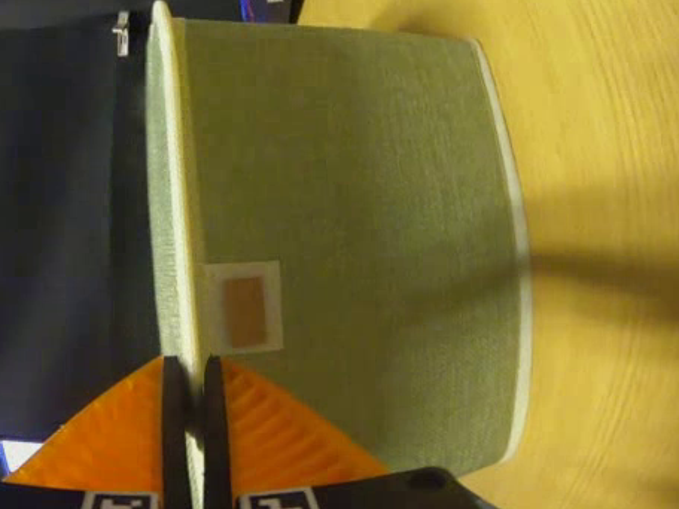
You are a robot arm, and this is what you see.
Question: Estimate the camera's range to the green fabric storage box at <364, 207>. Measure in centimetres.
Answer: I'd say 21 centimetres.

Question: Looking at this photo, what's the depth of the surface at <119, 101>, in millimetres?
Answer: Approximately 876 millimetres.

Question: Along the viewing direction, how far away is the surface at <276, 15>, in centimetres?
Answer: Approximately 46 centimetres.

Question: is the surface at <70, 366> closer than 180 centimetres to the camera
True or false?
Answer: true

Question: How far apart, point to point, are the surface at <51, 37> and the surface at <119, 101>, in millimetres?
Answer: That's roughly 254 millimetres.

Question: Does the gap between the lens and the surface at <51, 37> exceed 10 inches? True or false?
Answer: true

